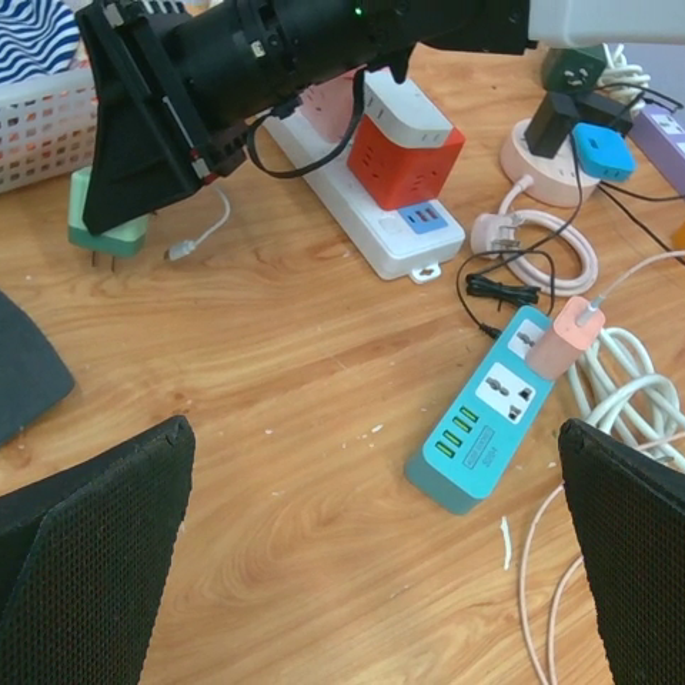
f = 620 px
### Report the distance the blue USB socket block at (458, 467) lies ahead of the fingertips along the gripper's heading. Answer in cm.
about 10.0 cm

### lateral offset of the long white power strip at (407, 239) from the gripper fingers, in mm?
right: 20 mm

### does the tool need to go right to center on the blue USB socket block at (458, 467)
yes

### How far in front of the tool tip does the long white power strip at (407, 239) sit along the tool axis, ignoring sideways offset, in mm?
about 284 mm

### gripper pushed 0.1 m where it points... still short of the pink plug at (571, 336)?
yes

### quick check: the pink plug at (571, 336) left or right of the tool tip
right

